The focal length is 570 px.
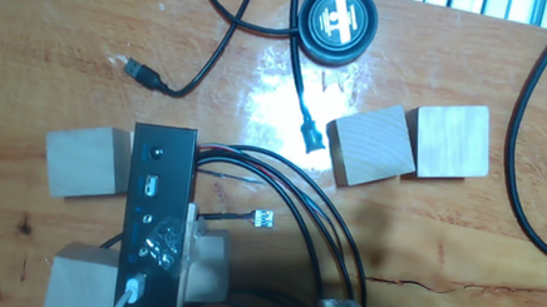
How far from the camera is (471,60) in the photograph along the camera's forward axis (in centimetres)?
46.1

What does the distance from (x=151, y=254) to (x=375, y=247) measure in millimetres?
184

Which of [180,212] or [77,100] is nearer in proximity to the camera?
[180,212]

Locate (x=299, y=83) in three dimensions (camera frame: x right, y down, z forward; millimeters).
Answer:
(20, -55, 453)

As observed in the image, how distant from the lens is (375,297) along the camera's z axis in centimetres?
45.4

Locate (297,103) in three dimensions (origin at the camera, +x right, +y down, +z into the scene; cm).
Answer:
(1.9, -4.0, 45.7)

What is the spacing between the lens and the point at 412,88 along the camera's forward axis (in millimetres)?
459

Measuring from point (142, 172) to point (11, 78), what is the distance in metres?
0.165

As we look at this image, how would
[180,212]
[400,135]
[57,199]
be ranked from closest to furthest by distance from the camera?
1. [180,212]
2. [400,135]
3. [57,199]

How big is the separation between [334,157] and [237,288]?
0.430ft

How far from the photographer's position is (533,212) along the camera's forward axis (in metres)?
0.458

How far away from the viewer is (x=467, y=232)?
45.7 centimetres

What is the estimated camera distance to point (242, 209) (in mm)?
454

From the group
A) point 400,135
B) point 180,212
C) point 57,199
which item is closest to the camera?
point 180,212

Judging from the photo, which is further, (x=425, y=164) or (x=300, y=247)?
(x=300, y=247)

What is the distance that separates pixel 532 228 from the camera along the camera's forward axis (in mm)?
456

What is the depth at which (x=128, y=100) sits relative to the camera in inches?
17.92

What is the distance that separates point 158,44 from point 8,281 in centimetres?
22.8

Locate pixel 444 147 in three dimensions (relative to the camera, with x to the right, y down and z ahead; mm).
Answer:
(120, -4, 409)

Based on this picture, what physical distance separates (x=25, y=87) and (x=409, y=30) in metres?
0.310

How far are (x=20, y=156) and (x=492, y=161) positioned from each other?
377mm

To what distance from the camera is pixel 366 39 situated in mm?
438

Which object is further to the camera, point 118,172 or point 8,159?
point 8,159
